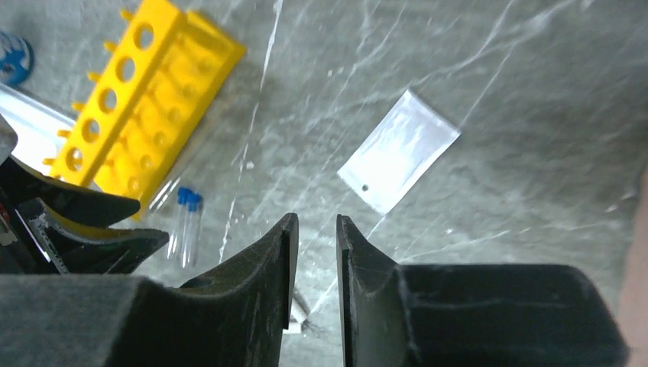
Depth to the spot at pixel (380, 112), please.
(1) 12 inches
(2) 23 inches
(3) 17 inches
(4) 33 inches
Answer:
1
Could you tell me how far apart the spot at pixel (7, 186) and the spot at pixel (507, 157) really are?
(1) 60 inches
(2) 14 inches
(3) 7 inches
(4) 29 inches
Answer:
2
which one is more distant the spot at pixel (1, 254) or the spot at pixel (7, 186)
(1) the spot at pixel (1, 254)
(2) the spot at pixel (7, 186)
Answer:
2
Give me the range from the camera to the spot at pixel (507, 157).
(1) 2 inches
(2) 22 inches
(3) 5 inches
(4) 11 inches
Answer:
4
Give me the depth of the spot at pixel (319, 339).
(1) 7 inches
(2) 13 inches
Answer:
2
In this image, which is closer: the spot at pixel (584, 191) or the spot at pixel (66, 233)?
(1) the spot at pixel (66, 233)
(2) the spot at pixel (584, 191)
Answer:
1
